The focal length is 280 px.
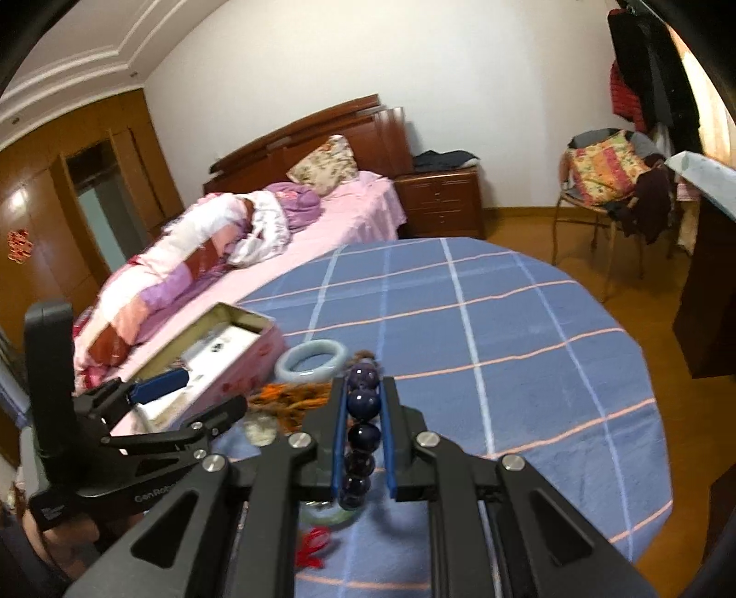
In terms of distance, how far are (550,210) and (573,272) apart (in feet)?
2.673

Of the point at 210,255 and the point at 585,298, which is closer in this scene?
the point at 585,298

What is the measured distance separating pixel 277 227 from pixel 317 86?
1.440 m

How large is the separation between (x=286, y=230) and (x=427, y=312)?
1001 mm

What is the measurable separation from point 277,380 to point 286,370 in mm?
35

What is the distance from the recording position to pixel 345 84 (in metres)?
1.550

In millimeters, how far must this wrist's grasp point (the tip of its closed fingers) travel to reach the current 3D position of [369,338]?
172

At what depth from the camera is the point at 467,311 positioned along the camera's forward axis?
0.284 metres

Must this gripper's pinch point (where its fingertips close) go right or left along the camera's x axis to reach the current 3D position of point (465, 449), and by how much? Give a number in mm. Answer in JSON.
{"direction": "right", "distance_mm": 73}

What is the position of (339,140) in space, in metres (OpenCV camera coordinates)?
(-0.127, -1.152, 1.617)

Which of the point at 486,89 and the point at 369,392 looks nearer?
the point at 369,392

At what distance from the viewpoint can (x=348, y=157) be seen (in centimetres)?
164.0

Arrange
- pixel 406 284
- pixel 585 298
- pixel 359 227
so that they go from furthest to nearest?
pixel 359 227 > pixel 406 284 > pixel 585 298

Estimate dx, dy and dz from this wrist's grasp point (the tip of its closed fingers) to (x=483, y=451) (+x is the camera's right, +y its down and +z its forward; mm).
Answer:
(85, 59, 36)

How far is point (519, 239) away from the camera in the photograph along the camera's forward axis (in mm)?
1522

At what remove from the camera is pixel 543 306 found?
246mm

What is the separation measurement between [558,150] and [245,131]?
8.300 feet

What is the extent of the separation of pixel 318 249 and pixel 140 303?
0.704m

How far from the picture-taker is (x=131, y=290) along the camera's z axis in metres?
0.792

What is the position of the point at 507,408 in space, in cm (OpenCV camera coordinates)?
(11.2, 7.1, 18.4)

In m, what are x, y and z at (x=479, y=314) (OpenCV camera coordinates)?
(0.125, 0.001, 0.274)

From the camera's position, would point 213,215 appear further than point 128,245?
No

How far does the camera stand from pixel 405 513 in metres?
0.148

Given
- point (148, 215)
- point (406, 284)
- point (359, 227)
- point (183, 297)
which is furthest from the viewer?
point (148, 215)

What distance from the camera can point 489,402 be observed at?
19.5 cm

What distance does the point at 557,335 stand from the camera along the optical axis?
8.40 inches

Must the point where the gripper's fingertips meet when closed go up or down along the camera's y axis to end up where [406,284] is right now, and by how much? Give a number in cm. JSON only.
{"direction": "up", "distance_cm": 7.4}
